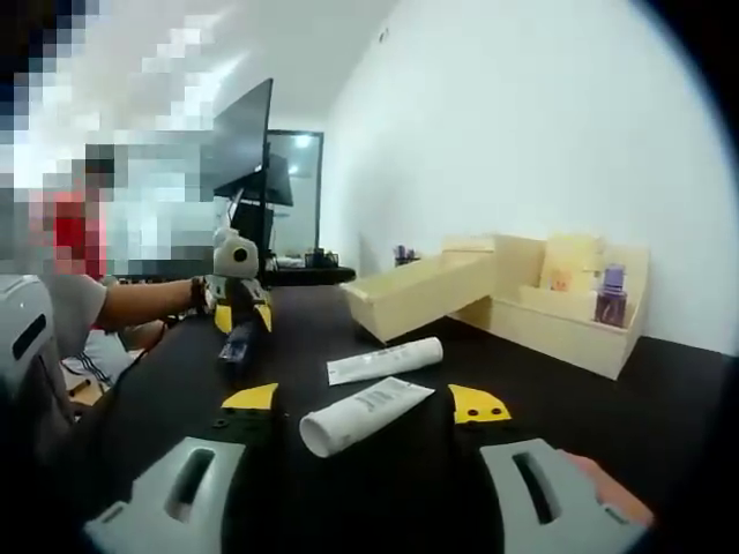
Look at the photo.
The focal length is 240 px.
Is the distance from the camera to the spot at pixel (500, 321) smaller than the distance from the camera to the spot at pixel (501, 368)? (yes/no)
no
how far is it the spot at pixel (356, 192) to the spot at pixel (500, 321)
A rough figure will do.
1.36 m
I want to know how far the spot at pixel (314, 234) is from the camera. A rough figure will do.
2.60 m
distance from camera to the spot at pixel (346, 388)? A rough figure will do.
0.20 m
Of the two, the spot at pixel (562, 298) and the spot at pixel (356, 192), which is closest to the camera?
the spot at pixel (562, 298)
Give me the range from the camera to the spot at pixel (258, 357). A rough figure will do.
0.25 m
